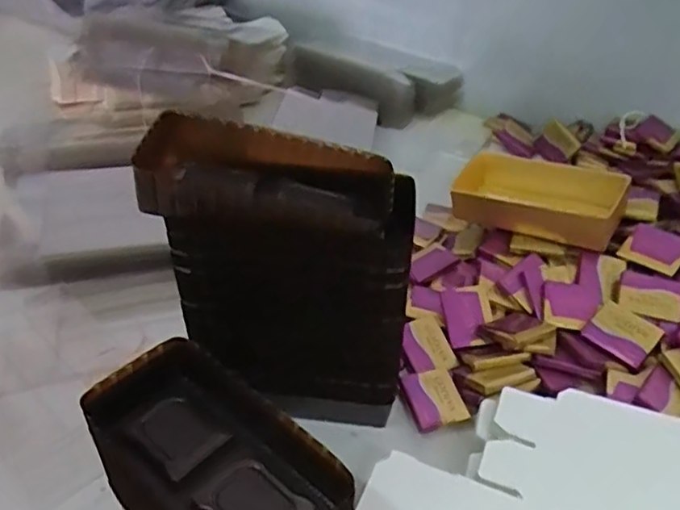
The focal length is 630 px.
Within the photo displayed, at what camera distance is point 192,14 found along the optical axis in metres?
0.72

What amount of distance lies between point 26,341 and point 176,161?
0.619ft

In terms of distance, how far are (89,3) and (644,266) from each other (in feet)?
2.10

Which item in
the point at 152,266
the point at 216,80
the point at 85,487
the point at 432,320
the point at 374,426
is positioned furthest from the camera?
the point at 216,80

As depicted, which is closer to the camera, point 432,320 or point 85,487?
point 85,487

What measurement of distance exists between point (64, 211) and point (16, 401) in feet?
0.47

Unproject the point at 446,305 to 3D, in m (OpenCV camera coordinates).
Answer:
(0.071, 0.034, 0.420)

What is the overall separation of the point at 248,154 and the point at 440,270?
19.6 cm

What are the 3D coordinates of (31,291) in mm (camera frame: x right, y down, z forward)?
(-220, 26, 448)

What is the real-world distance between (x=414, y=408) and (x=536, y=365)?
8.2 cm

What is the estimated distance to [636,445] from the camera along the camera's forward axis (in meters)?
0.31

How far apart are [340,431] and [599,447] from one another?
141 millimetres

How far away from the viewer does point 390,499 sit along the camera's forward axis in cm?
29.9

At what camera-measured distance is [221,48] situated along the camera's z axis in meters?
0.56

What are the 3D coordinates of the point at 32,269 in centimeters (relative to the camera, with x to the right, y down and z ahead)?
(-21.5, 1.0, 43.9)

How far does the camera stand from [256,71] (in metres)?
0.62

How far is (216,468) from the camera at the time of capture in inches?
10.37

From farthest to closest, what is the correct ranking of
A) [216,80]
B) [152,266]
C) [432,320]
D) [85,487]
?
[216,80], [152,266], [432,320], [85,487]

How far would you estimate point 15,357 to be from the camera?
39.8 cm

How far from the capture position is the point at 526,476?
0.31 metres

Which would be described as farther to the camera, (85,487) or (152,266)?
(152,266)

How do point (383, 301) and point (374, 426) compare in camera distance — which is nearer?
point (383, 301)

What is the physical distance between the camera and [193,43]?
57.3 centimetres
